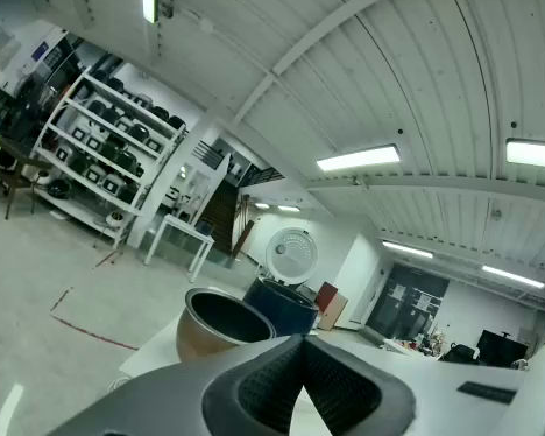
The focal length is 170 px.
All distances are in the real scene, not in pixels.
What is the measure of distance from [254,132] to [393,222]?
11.233 ft

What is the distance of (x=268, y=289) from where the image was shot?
539 millimetres

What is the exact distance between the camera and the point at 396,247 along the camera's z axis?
3160 mm

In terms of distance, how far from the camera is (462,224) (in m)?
1.86

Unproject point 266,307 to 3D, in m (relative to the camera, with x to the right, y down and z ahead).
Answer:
(-0.027, 0.279, 0.512)

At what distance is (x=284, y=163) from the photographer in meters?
3.73

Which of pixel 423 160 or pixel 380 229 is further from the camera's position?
pixel 380 229

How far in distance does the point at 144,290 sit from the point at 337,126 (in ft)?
9.98

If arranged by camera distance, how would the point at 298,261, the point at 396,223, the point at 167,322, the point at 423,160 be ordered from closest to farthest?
the point at 298,261 → the point at 167,322 → the point at 423,160 → the point at 396,223

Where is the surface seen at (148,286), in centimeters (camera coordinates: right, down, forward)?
(-146.8, 72.5, 178.2)

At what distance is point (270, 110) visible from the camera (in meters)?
2.62

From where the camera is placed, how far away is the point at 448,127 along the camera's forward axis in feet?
3.74

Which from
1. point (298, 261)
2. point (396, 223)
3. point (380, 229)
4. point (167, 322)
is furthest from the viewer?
point (380, 229)

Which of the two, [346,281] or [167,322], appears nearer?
[167,322]

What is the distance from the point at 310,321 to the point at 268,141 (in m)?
3.52

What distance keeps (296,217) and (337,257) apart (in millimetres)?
2173

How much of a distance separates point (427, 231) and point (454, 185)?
5.585 feet

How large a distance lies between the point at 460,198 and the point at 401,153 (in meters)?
1.05

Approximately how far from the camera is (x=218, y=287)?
2.98 m

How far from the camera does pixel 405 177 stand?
2040 millimetres

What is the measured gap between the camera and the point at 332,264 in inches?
147.06

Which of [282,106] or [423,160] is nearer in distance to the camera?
[423,160]

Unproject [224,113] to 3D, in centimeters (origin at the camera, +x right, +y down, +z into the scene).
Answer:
(-90.5, -189.9, 307.4)
